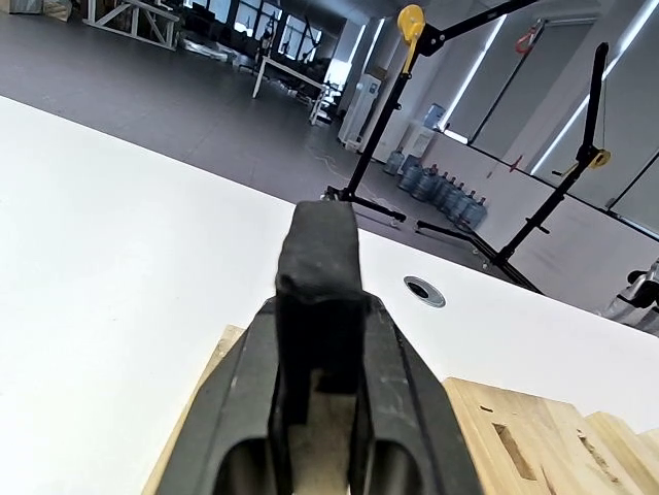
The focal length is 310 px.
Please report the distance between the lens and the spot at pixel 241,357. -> Looks like 7cm.
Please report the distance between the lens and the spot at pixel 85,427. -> Looks like 14cm.
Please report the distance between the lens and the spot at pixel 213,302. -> Looks like 23cm.
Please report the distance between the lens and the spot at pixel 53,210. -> Looks like 24cm.
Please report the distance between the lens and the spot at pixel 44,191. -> Looks like 25cm.
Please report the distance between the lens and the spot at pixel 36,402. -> Looks like 14cm.
